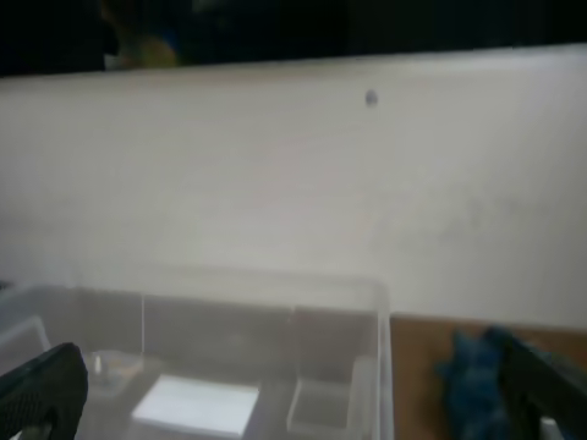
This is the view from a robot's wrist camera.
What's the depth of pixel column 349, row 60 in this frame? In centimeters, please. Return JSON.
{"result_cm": 56.9}
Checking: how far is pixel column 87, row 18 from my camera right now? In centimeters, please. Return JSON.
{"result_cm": 63.0}
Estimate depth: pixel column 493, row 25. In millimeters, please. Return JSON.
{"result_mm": 537}
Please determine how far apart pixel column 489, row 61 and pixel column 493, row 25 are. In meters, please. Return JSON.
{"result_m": 0.049}
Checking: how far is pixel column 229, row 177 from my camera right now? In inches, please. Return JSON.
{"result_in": 25.1}
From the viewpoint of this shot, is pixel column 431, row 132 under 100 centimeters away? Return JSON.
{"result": true}
